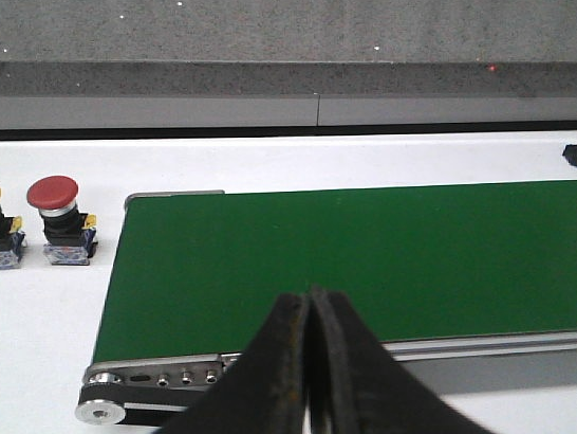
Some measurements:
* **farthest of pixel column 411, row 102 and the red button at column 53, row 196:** pixel column 411, row 102
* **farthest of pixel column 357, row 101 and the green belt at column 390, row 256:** pixel column 357, row 101
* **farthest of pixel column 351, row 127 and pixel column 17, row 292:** pixel column 351, row 127
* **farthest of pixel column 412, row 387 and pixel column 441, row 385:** pixel column 441, row 385
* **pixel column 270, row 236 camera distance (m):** 0.396
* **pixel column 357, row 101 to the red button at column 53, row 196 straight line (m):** 0.333
